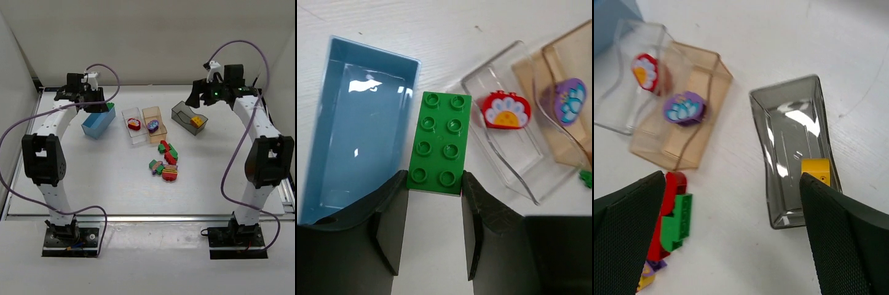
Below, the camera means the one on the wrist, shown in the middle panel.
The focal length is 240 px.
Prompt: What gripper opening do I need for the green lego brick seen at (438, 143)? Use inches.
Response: 1.2 in

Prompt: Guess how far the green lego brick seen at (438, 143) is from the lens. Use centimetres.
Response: 14.4 cm

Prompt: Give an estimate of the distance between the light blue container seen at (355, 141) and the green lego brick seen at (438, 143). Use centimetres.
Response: 15.2 cm

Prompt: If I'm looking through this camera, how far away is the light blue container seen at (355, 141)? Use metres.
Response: 0.264 m

